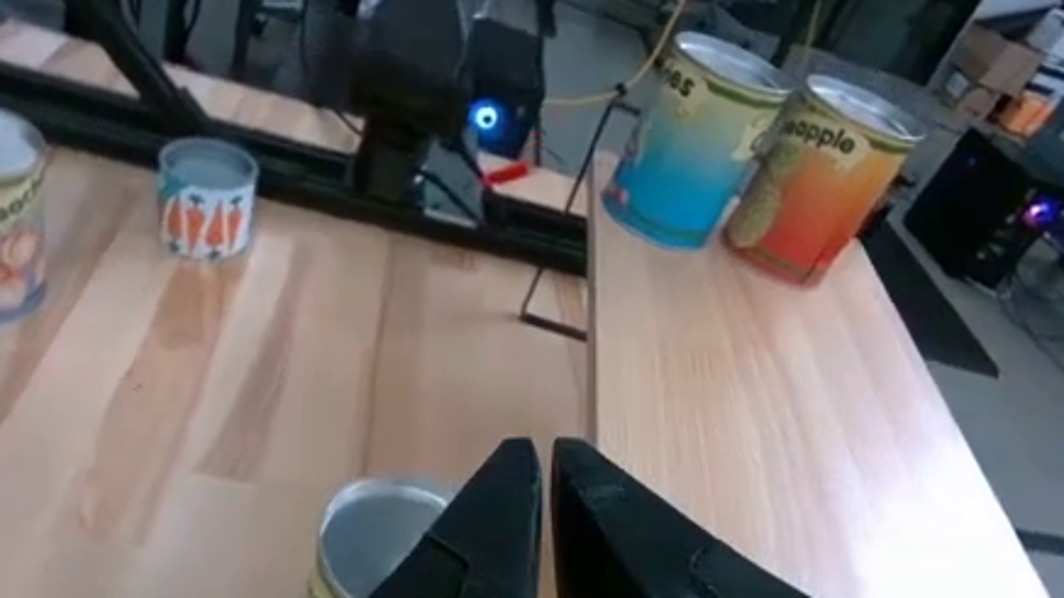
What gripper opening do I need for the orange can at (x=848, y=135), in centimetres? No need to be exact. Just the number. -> 7
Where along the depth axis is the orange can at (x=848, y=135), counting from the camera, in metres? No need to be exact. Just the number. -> 0.41
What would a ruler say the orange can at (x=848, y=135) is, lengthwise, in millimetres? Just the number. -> 111
